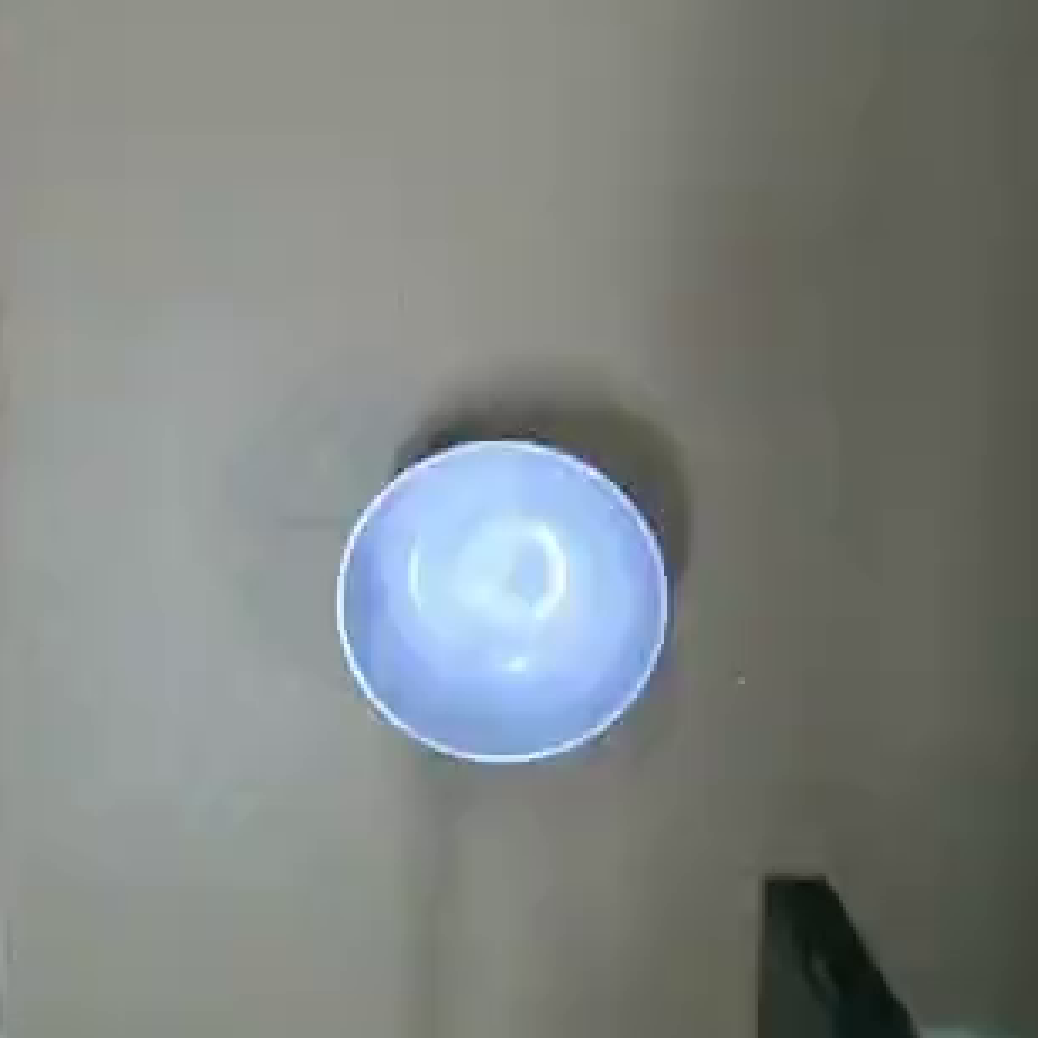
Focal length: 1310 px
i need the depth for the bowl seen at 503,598 Roughly 22.9 in.
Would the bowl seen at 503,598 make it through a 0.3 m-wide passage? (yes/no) Yes.
